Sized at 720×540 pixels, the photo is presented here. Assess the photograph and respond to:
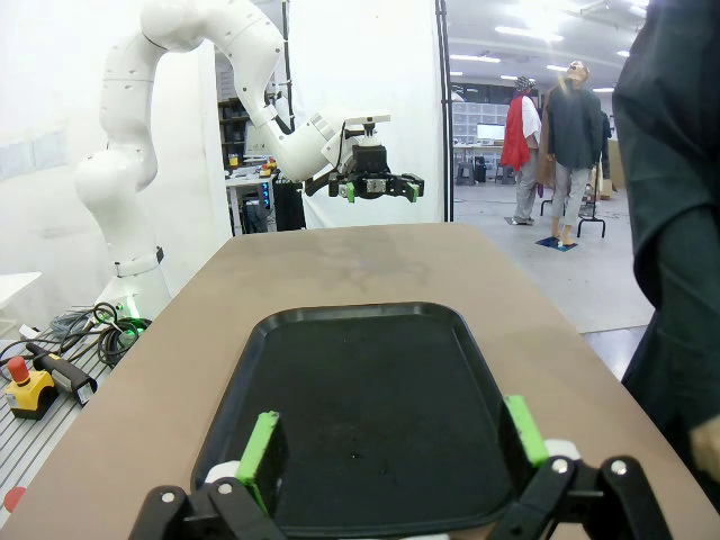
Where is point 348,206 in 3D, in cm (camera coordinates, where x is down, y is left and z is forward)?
(-45.4, 7.0, 235.4)

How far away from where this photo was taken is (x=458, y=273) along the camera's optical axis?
2.171ft

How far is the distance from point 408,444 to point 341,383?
0.358 ft

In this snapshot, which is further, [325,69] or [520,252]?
[520,252]

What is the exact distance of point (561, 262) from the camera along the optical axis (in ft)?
10.769

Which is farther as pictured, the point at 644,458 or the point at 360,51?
the point at 360,51

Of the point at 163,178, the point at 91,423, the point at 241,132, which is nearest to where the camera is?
the point at 91,423

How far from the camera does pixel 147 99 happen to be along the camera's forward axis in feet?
2.126

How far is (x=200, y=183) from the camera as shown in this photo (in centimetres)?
167.3

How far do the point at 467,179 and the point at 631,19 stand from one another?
3.611m

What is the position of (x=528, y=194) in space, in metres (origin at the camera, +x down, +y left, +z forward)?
(-1.017, -1.936, 4.244)

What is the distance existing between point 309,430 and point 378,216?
2.125m

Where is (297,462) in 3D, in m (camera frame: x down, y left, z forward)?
(0.149, 0.051, 0.304)

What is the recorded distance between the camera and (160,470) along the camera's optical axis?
0.948 ft

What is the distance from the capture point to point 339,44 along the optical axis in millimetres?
2029

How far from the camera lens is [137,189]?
2.353 feet

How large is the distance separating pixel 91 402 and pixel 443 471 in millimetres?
380

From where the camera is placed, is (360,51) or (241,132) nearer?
(360,51)

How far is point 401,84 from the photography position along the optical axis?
2.142 metres

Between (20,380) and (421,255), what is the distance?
76.9cm

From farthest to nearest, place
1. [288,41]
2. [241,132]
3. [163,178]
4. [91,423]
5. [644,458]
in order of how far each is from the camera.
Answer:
[241,132], [288,41], [163,178], [91,423], [644,458]

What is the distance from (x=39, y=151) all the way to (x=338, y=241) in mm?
1958

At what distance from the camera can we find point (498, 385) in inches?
15.23
